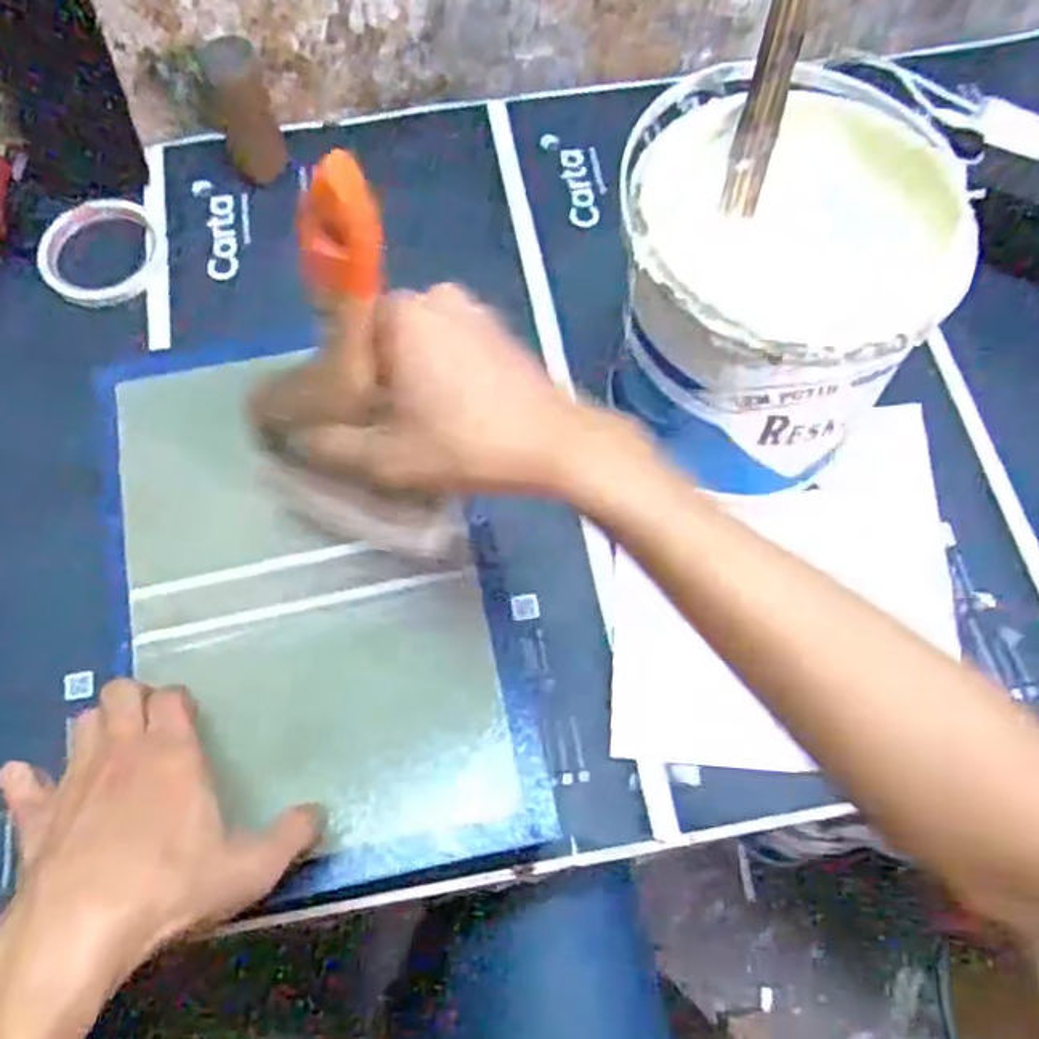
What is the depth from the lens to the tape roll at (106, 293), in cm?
70.3
